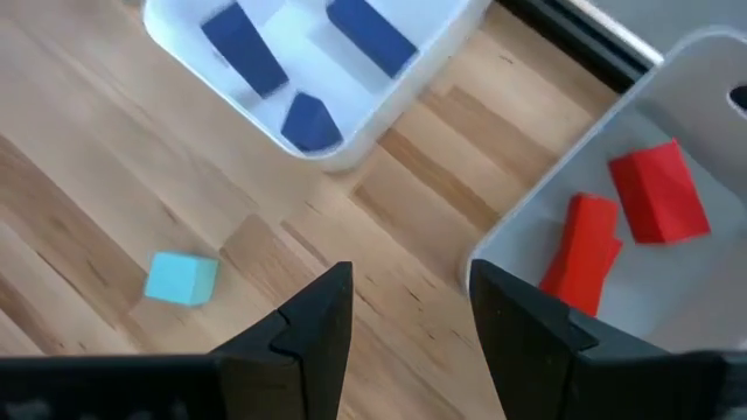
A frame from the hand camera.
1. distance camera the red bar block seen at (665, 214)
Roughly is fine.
23cm
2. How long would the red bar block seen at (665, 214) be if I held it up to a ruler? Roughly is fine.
6cm
